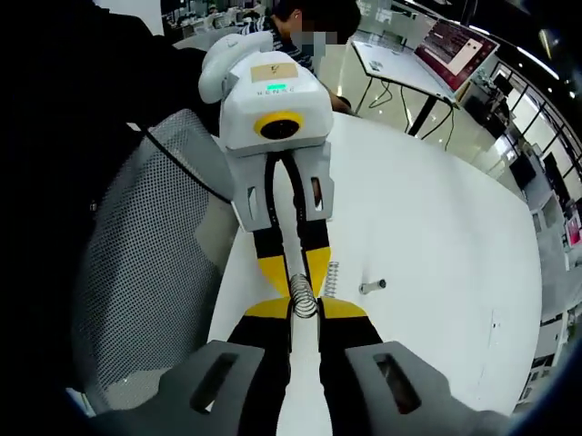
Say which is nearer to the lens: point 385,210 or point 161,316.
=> point 161,316
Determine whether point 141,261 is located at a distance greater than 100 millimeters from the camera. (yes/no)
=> yes
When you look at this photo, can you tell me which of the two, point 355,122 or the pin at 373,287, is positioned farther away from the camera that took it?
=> point 355,122
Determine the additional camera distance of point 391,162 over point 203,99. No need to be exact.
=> about 279 millimeters
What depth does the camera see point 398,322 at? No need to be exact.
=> about 227 millimeters
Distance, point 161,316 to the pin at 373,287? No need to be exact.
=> about 271 millimeters
